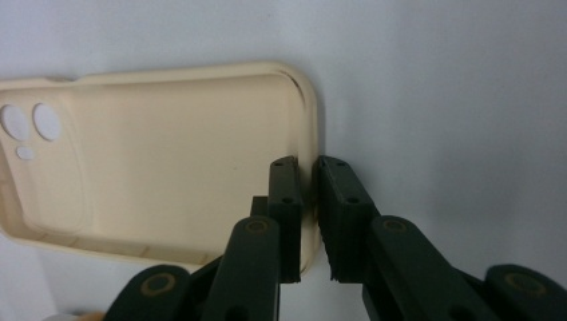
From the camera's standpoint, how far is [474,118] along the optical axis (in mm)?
89

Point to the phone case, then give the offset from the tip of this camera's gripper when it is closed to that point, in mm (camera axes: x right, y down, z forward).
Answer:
[166, 166], offset (-60, -5, 11)

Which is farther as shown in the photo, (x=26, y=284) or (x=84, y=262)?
(x=26, y=284)

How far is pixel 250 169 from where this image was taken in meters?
0.11

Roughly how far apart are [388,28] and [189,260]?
121mm

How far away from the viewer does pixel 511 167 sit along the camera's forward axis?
0.09 m

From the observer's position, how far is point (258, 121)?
107 mm

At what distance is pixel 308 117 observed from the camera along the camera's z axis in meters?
0.10

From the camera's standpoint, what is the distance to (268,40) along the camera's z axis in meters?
0.10

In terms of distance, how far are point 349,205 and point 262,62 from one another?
0.192 feet

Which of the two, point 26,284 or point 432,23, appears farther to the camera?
point 26,284

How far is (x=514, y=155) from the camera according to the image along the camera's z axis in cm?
8.9

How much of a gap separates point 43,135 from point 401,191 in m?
0.17

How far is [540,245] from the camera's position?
9.4 centimetres

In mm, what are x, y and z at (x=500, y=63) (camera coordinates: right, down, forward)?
(63, -28, 84)

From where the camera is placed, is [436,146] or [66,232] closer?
[436,146]

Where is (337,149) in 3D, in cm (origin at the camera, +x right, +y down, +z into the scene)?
(1.9, -0.4, 10.4)

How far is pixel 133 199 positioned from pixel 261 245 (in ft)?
0.33
